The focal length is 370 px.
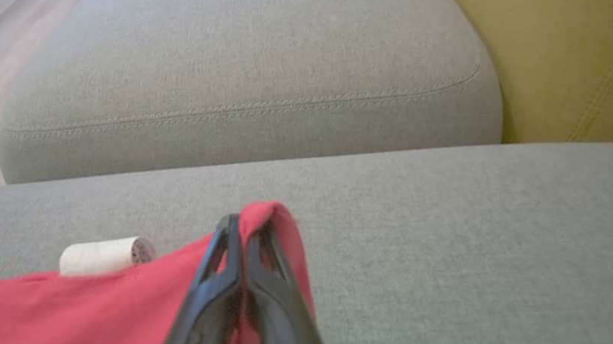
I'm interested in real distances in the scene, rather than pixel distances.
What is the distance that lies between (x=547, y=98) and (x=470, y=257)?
0.248 m

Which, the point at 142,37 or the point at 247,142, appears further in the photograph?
the point at 142,37

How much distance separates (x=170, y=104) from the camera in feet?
1.137

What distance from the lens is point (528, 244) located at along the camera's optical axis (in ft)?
0.633

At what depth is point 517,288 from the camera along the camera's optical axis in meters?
0.173

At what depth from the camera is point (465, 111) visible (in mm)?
365

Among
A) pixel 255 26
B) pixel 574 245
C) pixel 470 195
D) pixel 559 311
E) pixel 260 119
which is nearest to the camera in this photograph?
pixel 559 311

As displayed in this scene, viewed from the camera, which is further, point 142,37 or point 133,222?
point 142,37

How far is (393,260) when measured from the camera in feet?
0.598

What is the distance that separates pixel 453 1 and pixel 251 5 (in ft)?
0.729

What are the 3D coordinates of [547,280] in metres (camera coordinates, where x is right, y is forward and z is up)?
(0.104, 0.177, -0.048)

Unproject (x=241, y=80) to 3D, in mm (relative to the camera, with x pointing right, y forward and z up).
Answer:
(-62, 352, 86)

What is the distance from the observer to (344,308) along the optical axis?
162 millimetres

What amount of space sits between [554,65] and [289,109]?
0.227 meters

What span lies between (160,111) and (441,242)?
0.273m

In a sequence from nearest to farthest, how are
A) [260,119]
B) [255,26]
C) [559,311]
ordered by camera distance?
1. [559,311]
2. [260,119]
3. [255,26]

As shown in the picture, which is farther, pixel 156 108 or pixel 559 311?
pixel 156 108

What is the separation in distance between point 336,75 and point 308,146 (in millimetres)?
68

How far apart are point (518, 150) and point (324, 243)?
0.155 metres

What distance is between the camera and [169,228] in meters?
0.201

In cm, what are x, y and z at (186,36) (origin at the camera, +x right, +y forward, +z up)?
(-12.9, 39.3, 14.7)

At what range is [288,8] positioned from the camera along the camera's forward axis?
41.8cm

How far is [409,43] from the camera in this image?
14.86 inches
